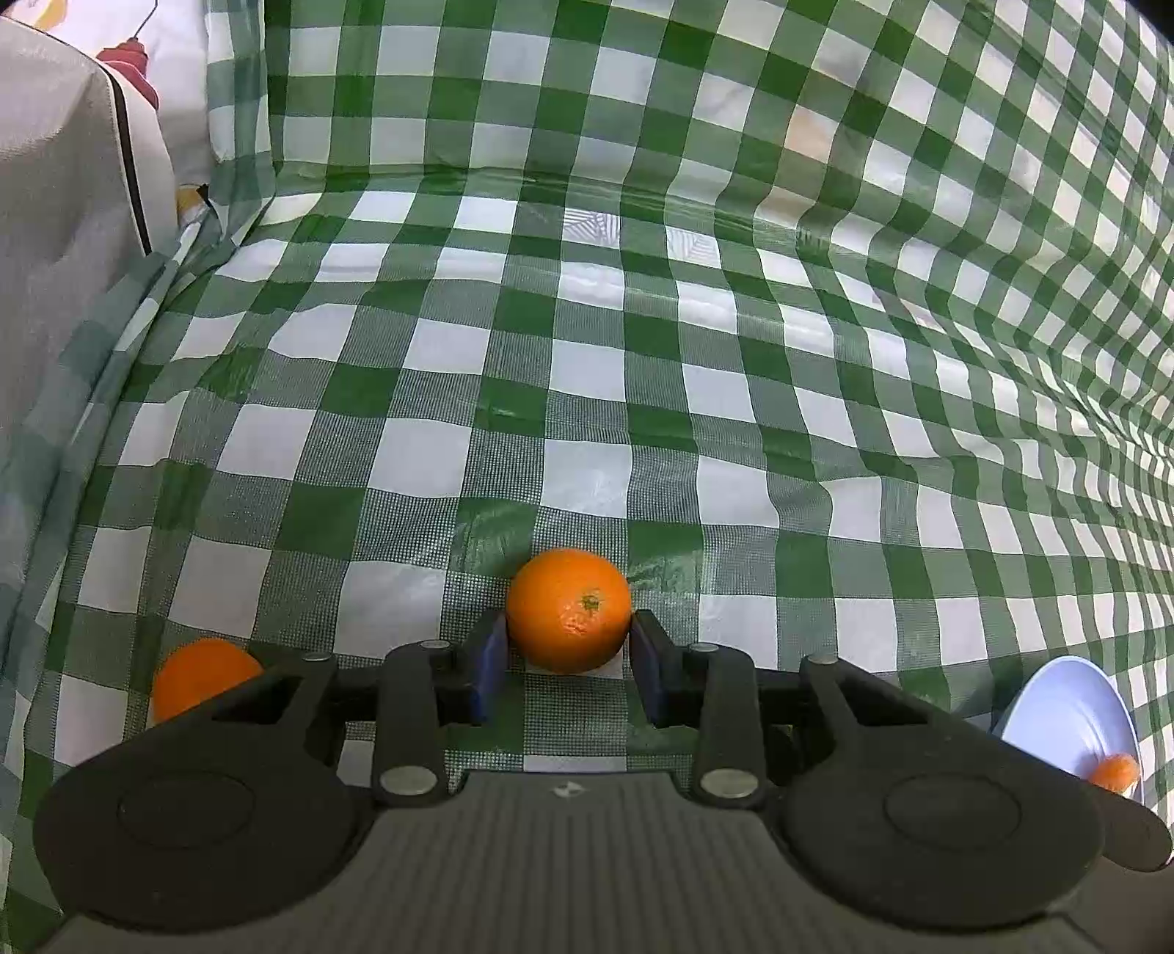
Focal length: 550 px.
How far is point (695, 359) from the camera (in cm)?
25.0
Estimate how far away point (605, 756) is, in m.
0.155
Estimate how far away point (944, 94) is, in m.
0.221
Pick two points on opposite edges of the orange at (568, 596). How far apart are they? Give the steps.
Actual size ≈ 3.5 cm
Edges: (568, 549), (568, 672)
Size in the image = 672 - 549 = 123 px
